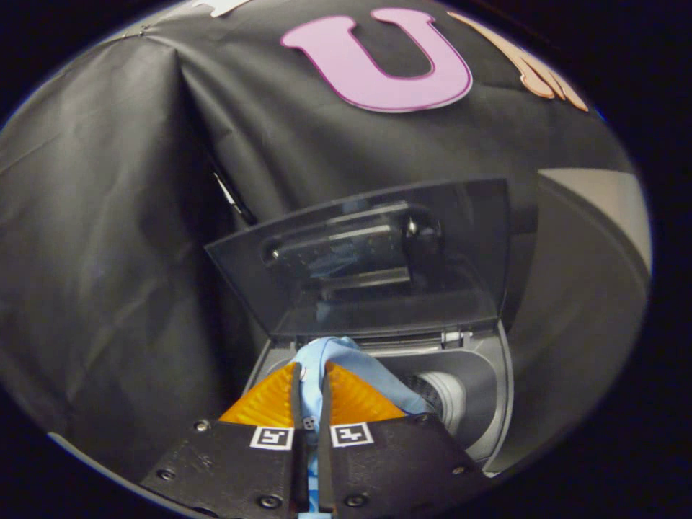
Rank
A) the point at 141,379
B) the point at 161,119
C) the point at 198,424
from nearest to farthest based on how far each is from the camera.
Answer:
1. the point at 198,424
2. the point at 141,379
3. the point at 161,119

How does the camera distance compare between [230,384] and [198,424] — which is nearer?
[198,424]

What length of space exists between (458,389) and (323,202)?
0.427m

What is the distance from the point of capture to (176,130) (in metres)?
0.262

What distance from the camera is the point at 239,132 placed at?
1.116 feet

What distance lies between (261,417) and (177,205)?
0.349 m

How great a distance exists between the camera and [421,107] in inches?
11.75

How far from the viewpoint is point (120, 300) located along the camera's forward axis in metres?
0.185

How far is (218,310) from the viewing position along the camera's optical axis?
1.082ft

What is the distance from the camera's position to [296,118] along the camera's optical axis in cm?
35.3

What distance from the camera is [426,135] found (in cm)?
33.5

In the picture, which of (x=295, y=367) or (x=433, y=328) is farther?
(x=433, y=328)

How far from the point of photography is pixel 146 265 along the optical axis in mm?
227

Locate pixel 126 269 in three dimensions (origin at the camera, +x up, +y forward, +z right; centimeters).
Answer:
(-1.1, 19.9, -27.0)

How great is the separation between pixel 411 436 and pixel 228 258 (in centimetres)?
33.8

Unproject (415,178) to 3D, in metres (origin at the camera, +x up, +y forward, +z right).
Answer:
(0.168, 0.394, 0.130)

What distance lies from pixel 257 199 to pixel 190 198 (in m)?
0.141

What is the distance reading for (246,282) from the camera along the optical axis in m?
0.337

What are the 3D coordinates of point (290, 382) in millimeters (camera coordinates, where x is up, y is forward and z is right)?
(-74, 106, -27)

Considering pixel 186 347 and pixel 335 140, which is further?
pixel 335 140

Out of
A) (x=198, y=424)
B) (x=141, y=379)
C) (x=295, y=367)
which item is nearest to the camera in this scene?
(x=198, y=424)

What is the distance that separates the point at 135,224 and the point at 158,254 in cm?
5.9

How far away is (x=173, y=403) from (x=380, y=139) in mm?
586
